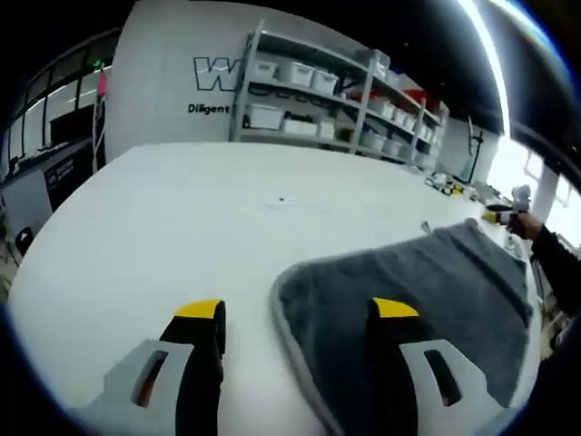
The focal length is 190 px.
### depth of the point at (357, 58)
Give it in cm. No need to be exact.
209 cm.

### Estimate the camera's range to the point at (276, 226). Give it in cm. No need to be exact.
25 cm.

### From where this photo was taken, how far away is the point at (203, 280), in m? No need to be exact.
0.15 m.

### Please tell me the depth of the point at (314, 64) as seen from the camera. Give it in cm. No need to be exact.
207 cm.

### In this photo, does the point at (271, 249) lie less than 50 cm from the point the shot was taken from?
Yep.

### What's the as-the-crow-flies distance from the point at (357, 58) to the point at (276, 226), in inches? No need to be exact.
127 in.

